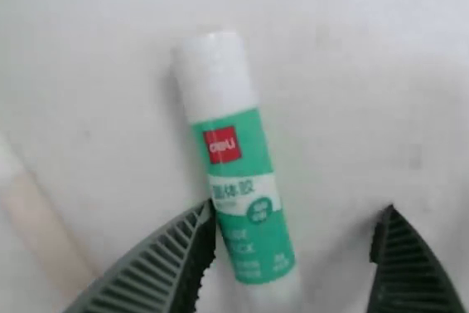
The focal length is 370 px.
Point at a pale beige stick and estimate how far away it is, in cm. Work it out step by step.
Position in the image: (20, 210)
Edges: (11, 224), (48, 198)
Size in the image = sqrt((48 - 11)^2 + (224 - 198)^2) = 45 px
Physical size: about 1.7 cm
Depth = focal length * physical size / size in the image = 370 * 1.7 / 45 = 14.0 cm
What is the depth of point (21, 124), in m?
0.141
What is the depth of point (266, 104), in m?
0.137
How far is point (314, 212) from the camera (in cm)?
14.6
